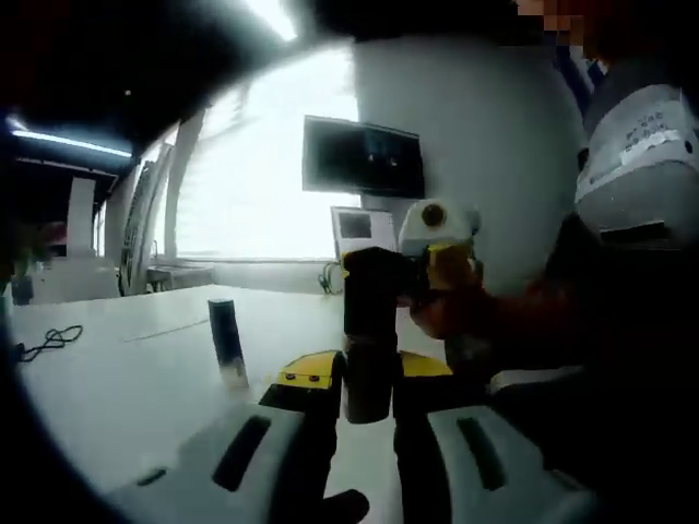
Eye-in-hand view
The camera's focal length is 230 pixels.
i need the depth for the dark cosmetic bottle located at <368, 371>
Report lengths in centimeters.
9.8 cm
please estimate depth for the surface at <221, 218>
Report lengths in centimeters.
156.9 cm
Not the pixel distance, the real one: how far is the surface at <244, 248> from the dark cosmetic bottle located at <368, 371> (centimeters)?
163.1 cm
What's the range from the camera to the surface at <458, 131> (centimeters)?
106.7 cm
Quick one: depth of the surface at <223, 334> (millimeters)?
241 mm
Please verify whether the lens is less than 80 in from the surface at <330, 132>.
yes
